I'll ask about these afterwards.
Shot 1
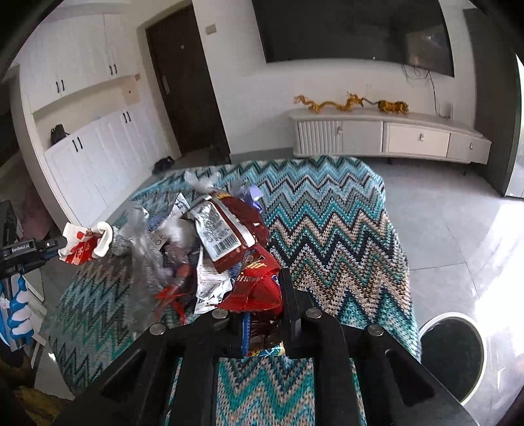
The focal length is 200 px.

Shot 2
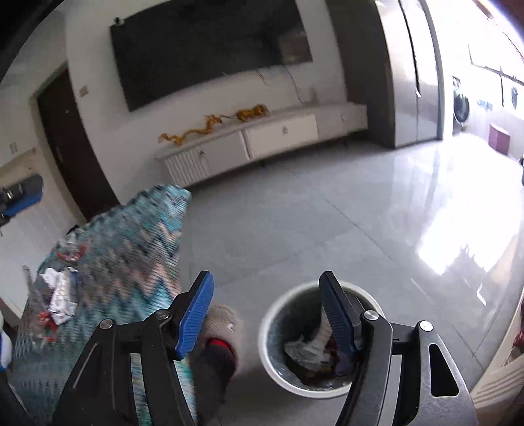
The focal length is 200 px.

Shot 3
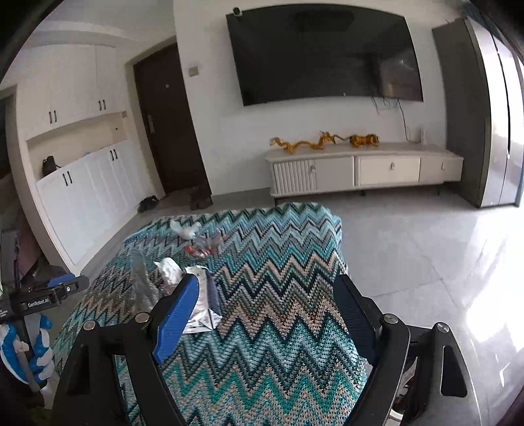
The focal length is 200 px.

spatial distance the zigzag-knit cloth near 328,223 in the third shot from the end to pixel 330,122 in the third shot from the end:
1134 mm
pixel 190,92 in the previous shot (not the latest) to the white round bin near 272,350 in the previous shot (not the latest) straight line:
1674 mm
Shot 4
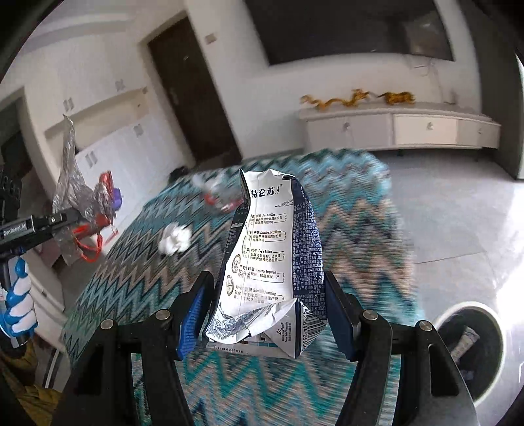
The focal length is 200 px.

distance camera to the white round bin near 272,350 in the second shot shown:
349 mm
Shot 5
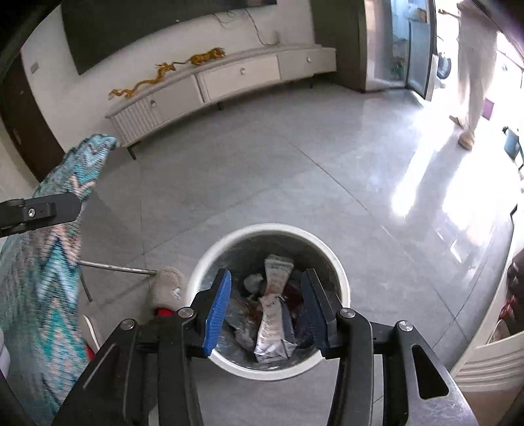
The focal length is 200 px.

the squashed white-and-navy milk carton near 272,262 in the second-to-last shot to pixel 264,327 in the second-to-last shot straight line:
35 mm
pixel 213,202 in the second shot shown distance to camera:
1362 mm
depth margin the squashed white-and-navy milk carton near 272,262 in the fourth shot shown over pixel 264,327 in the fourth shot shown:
23 mm
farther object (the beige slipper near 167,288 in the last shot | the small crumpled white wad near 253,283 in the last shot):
The beige slipper
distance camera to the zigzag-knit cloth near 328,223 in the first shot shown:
289 mm
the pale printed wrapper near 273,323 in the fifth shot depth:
308 mm
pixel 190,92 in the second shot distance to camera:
1260 mm
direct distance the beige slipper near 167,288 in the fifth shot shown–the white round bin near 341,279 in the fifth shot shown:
468 mm
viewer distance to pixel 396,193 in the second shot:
1009 mm
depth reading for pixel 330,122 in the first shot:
1155 mm
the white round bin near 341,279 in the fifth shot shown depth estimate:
274 mm
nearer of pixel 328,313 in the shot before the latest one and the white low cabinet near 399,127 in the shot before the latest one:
Pixel 328,313 in the shot before the latest one
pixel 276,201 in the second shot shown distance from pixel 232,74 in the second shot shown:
1124 mm
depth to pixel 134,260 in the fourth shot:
347 mm
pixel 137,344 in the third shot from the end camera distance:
56 mm
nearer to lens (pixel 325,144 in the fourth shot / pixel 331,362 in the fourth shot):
Pixel 331,362 in the fourth shot
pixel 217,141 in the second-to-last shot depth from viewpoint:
2390 mm
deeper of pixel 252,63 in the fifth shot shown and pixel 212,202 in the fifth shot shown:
Pixel 252,63 in the fifth shot shown
